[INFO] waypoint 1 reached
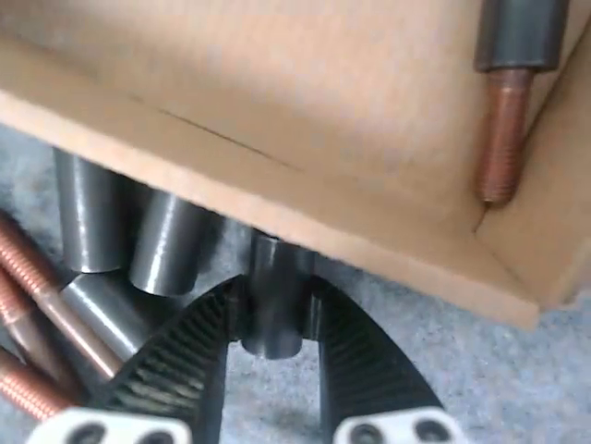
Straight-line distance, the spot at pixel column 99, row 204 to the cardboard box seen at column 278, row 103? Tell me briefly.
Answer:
Straight line: 5.9 centimeters.
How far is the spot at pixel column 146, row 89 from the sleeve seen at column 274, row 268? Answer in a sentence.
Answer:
The distance is about 6.4 centimeters.
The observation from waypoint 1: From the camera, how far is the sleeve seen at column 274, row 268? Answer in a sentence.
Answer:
The camera is 11.5 centimeters from the sleeve seen at column 274, row 268.
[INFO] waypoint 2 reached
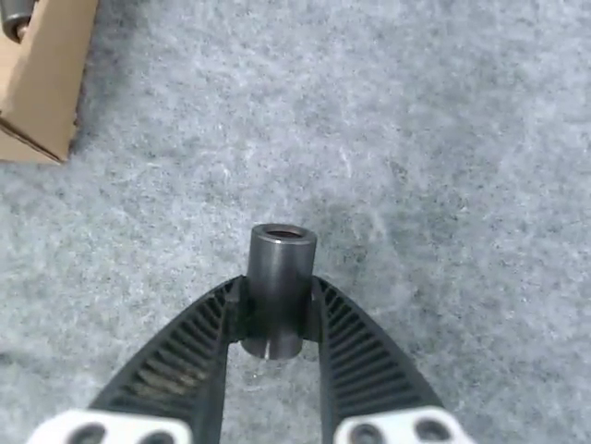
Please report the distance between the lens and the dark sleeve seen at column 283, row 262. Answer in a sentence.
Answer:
Its depth is about 11.8 centimeters.
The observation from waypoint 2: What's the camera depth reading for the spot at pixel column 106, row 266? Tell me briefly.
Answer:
About 16.2 centimeters.
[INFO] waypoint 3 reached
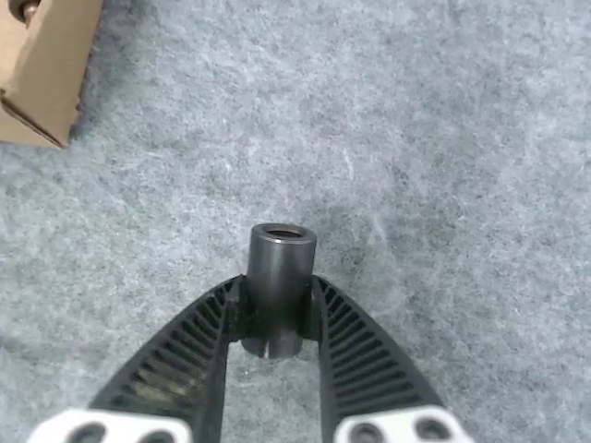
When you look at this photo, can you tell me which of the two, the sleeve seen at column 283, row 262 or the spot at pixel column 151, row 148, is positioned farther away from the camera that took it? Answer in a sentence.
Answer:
The spot at pixel column 151, row 148 is the farther one.
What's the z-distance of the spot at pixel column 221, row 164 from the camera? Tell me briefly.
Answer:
About 16.9 centimeters.
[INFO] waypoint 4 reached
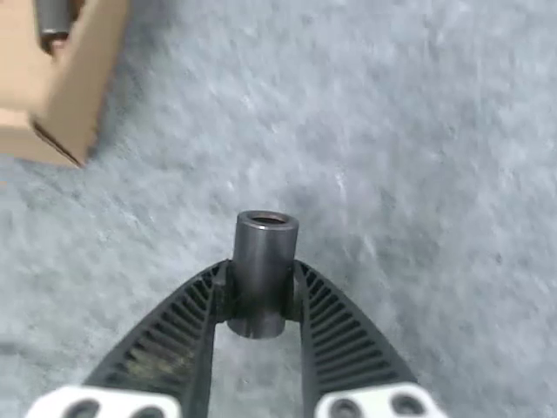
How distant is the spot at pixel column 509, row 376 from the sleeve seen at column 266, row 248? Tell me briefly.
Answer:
roughly 12.0 centimeters
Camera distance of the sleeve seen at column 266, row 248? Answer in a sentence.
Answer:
The sleeve seen at column 266, row 248 sits about 11.8 centimeters away.
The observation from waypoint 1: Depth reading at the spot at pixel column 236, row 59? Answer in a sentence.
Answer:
It's about 11.9 centimeters away.
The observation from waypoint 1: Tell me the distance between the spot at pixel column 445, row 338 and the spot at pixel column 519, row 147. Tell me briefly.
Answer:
Estimated: 6.6 centimeters.
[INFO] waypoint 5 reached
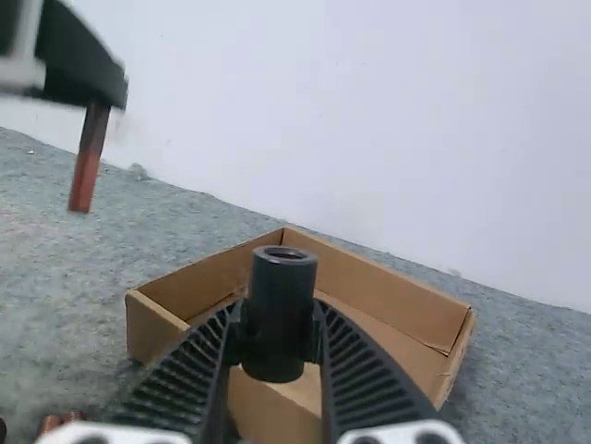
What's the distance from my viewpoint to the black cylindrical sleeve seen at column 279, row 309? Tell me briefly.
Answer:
Somewhere near 11.9 centimeters.
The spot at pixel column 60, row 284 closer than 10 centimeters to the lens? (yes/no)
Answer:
no
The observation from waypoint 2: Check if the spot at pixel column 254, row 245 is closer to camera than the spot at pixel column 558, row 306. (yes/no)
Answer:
yes
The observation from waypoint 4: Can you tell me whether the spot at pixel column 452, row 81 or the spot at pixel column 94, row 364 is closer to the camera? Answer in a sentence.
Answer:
The nearer one is the spot at pixel column 94, row 364.
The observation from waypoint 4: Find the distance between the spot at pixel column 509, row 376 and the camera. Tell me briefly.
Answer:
Depth: 16.0 centimeters.
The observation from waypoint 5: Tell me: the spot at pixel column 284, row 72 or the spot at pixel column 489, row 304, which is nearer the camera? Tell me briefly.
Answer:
The spot at pixel column 489, row 304, I think.
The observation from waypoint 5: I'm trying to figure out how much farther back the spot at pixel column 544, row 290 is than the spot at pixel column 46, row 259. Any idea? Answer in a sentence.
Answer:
It's 8.9 centimeters farther away.
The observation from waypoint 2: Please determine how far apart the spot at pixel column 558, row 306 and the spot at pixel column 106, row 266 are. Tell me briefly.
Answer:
approx 17.5 centimeters
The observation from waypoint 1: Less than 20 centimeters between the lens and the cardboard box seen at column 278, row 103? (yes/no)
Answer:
yes
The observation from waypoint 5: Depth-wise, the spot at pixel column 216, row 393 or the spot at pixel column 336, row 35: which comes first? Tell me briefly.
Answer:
the spot at pixel column 216, row 393
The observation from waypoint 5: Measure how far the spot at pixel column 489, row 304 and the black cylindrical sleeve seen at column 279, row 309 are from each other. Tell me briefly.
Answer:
roughly 35.6 centimeters
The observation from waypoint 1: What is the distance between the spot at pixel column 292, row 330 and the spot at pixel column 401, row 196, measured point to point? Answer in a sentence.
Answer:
That's roughly 5.1 centimeters.
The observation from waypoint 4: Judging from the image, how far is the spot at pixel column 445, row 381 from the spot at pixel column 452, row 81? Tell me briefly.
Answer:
About 13.7 centimeters.
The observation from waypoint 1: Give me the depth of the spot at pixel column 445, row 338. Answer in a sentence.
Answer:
Its depth is about 13.9 centimeters.
